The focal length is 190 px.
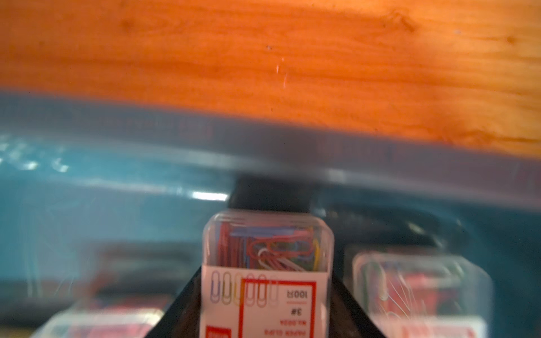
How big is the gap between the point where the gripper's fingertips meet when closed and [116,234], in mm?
83

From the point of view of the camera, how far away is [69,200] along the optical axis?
10.2 cm

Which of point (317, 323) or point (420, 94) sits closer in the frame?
point (317, 323)

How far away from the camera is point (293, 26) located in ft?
0.338

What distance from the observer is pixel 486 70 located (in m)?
0.101

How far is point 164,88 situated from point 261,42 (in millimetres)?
59

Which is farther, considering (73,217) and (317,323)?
(73,217)

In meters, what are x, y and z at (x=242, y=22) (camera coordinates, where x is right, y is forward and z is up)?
(-0.012, 0.104, 0.073)

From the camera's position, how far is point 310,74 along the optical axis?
10.3 centimetres

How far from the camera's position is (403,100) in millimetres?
103

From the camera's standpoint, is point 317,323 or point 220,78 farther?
point 220,78

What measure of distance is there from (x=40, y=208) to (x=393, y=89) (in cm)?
19.9

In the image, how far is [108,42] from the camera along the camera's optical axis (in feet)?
0.347

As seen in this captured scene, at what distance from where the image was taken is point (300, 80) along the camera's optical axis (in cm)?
10.3

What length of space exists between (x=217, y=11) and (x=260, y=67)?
3.7 centimetres

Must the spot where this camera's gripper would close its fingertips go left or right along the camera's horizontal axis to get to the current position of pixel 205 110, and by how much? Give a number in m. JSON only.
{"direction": "left", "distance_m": 0.033}

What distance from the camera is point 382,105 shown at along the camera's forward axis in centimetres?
10.3

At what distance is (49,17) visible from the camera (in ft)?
0.349

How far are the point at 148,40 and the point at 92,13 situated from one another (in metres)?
0.035

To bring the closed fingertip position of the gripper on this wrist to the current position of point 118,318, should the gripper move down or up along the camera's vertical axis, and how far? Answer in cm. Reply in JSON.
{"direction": "down", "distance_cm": 1.8}

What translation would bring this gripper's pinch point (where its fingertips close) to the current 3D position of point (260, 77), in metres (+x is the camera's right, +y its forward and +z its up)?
(-0.003, 0.009, 0.096)

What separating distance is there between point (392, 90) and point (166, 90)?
0.405ft

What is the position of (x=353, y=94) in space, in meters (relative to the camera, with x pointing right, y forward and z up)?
(0.048, 0.103, 0.036)

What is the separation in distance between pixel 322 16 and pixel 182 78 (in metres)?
0.083

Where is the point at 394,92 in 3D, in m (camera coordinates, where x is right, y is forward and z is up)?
(0.070, 0.103, 0.037)
